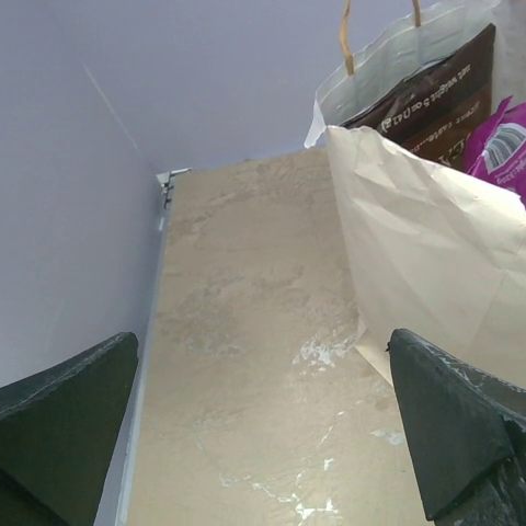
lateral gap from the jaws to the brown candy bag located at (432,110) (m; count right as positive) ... 0.12
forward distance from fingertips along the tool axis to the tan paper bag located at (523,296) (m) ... 0.07
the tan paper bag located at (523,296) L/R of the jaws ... right
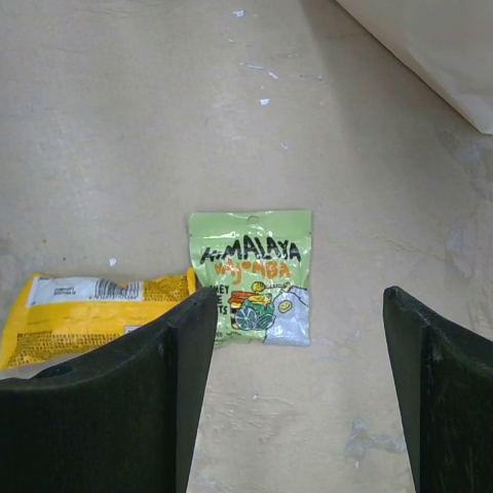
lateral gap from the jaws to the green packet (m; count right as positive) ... -0.03
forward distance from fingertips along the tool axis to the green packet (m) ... 0.10
